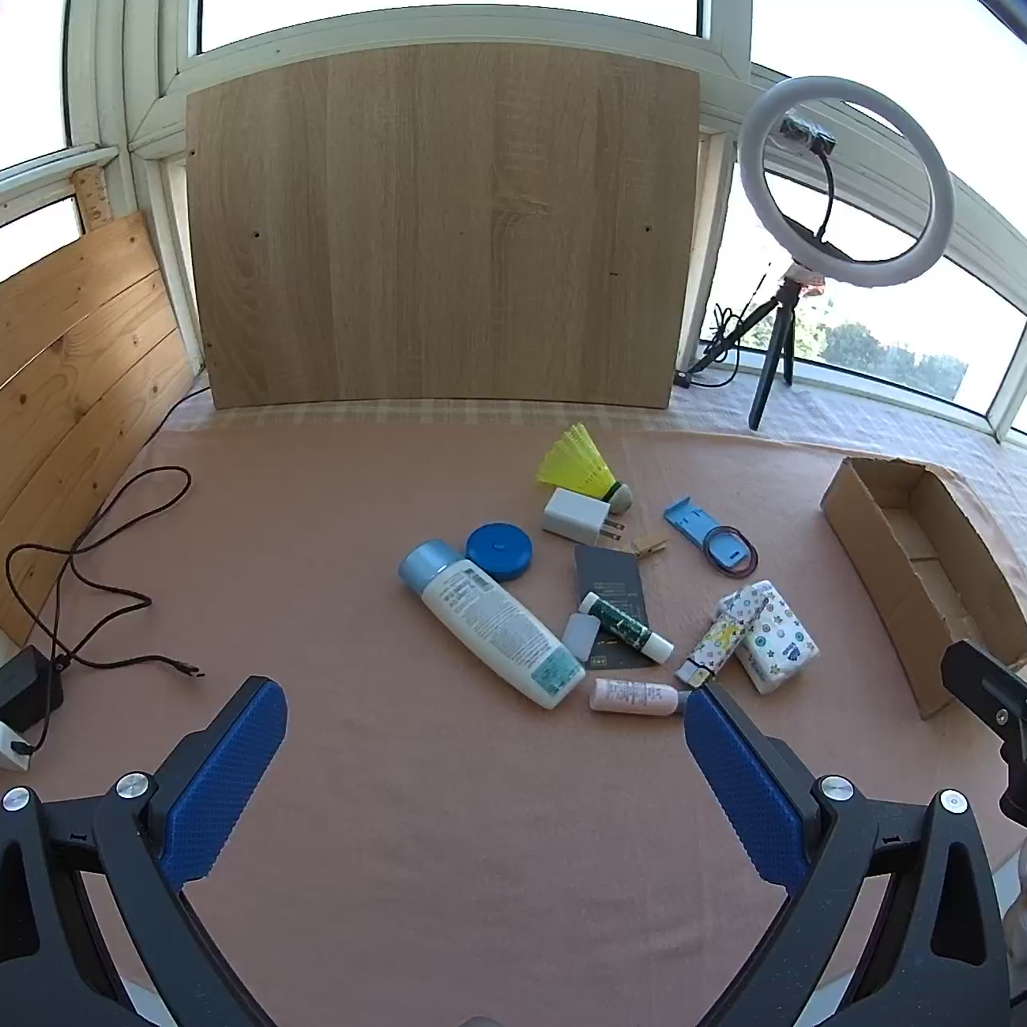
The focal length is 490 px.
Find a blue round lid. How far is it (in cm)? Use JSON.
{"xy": [500, 550], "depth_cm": 35.9}
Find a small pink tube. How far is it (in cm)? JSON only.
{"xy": [634, 697], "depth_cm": 27.3}
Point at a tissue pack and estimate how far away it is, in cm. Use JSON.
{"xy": [776, 637], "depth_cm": 28.8}
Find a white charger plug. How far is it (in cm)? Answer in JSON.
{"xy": [575, 516], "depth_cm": 37.1}
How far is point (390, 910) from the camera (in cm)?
20.0
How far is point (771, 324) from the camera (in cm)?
57.6
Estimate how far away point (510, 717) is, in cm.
28.4
